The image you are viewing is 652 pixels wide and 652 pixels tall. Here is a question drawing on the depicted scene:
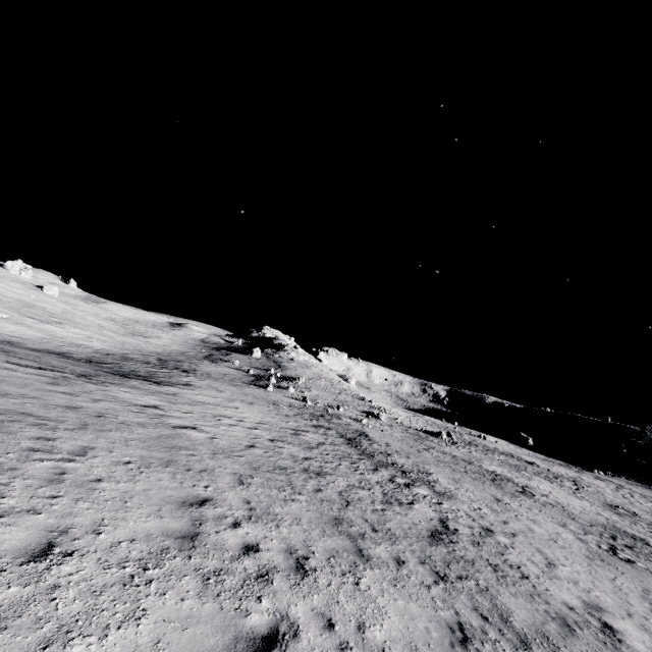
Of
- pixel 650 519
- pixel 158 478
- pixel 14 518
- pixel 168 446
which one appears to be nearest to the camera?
pixel 14 518

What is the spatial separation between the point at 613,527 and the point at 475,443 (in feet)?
136

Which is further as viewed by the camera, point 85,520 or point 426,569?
point 426,569

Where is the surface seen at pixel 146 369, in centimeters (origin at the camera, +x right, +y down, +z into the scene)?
(-2084, 502, 3778)

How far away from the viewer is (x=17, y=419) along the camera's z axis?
28.1 ft

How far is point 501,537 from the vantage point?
1353 cm

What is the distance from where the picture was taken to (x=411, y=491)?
53.7ft

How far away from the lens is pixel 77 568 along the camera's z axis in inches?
167

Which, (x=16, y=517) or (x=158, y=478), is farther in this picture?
(x=158, y=478)

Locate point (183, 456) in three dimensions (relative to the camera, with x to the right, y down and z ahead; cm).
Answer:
(-450, 414, 1031)

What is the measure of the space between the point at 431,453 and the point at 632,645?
2767cm

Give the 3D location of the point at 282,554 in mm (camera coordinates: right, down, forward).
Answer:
(-864, 4563, 6504)

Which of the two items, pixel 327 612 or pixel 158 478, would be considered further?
pixel 158 478

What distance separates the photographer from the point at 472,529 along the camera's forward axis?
43.7 feet

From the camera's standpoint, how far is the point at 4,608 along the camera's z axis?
3346mm

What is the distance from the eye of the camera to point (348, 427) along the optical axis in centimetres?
3634

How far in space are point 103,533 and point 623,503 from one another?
57161 mm

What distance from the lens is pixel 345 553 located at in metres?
7.57

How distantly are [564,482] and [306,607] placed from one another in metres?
53.8

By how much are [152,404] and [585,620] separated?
1799 cm

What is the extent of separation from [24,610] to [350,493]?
35.6ft

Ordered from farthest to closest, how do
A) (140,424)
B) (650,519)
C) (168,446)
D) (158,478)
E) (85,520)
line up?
(650,519) > (140,424) > (168,446) > (158,478) > (85,520)

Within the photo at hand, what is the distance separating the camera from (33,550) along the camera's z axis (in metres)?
4.25
